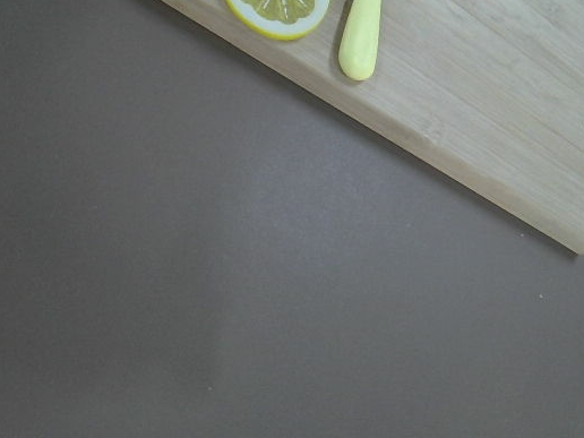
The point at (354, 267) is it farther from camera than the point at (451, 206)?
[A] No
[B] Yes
[A] No
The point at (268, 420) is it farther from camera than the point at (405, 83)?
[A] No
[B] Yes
[A] No
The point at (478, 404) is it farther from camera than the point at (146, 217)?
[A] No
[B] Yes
[B] Yes
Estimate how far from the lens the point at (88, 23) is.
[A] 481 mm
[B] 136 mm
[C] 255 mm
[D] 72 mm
[C] 255 mm
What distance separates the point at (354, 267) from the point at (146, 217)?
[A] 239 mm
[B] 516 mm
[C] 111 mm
[C] 111 mm
